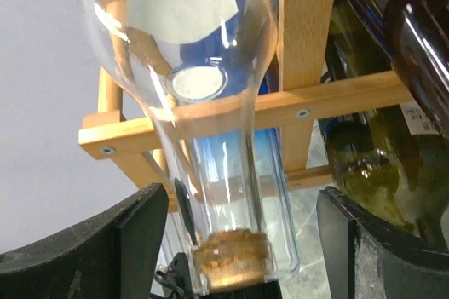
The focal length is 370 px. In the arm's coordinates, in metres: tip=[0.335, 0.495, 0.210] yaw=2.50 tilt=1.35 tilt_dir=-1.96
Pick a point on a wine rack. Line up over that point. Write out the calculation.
Wine rack: pixel (120, 140)
Where the gripper would land: (242, 192)
Gap right in the image ≈ -0.062 m
Gap up in the image ≈ 0.034 m
Image right, in the arm's axes = (cos(yaw), sin(yaw)) = (cos(2.50), sin(2.50)) = (-0.801, 0.598)
Image up, in the arm's axes = (-sin(yaw), cos(yaw)) = (-0.598, -0.801)
Move = gap right · image right + gap up · image up = -0.062 · (-0.801, 0.598) + 0.034 · (-0.598, -0.801) = (0.029, -0.064) m
Goal = tip + move = (0.335, 0.495) + (0.029, -0.064) = (0.364, 0.431) m
Distance to move = √(0.029² + (-0.064)²) = 0.070 m
Already lined up (within 0.02 m)? 0.070 ≥ 0.02, so no
